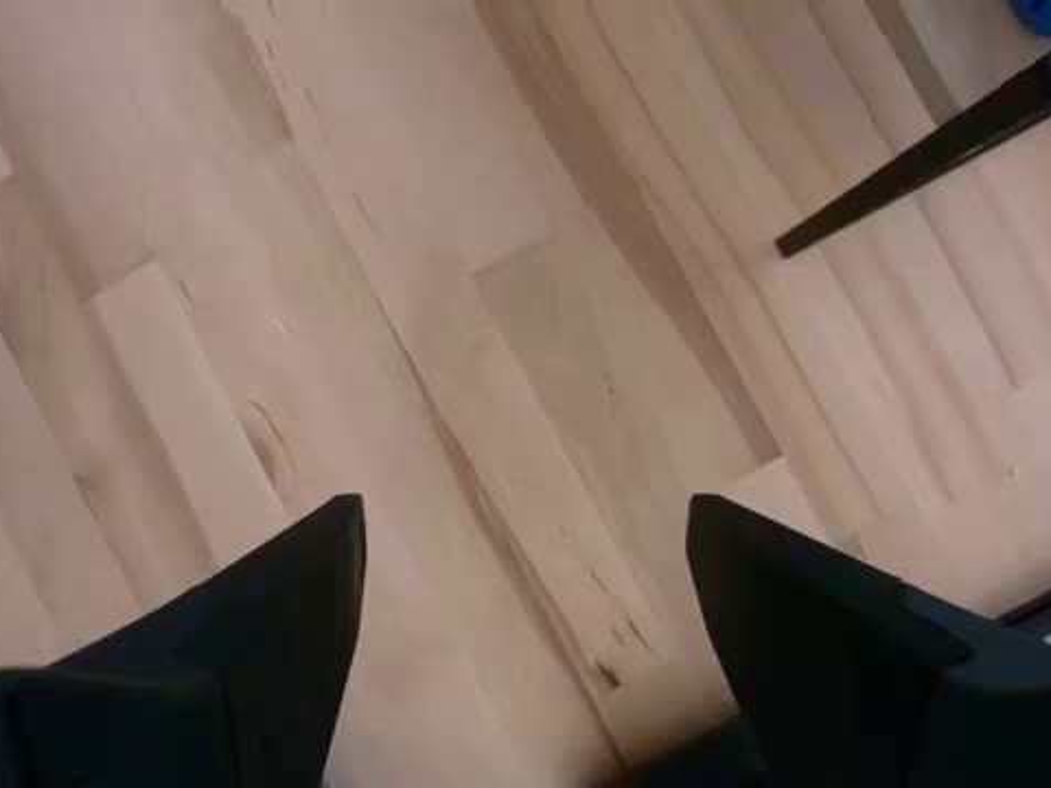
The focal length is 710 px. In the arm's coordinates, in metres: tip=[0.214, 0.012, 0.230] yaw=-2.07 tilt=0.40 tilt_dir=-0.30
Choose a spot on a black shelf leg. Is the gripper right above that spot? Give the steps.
Black shelf leg: at (957, 132)
Going straight down, the gripper lands at: (533, 455)
Offset right in the picture ≈ 0.125 m
Offset up in the picture ≈ 0.102 m
Picture right, in the arm's axes = (cos(yaw), sin(yaw)) = (cos(-2.07), sin(-2.07)) = (-0.479, -0.878)
Picture up, in the arm's axes = (-sin(yaw), cos(yaw)) = (0.878, -0.479)
Move = offset right × picture right + offset up × picture up = 0.125 × (-0.479, -0.878) + 0.102 × (0.878, -0.479) = (0.030, -0.159) m
Goal = tip + move = (0.214, 0.012) + (0.030, -0.159) = (0.244, -0.147) m
Distance to move = √(0.030² + (-0.159)²) = 0.162 m
Lined up (within 0.02 m)? 0.162 ≥ 0.02, so no
